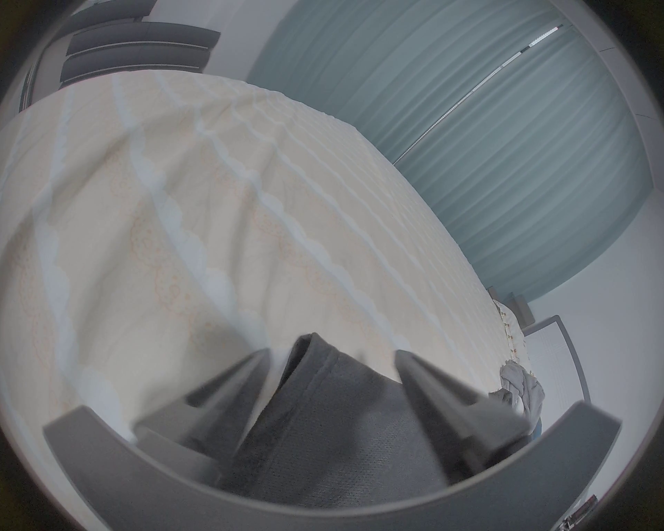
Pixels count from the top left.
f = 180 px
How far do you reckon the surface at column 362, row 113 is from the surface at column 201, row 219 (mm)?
Somewhere around 1401 mm.

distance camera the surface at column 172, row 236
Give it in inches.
The surface at column 172, row 236 sits about 2.9 in away.

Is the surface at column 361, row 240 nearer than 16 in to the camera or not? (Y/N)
Y

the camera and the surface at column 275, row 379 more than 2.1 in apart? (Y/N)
Y

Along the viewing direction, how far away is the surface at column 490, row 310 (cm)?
That's 70.0 cm.

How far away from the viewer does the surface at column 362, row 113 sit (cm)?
I'd estimate 100.0 cm.

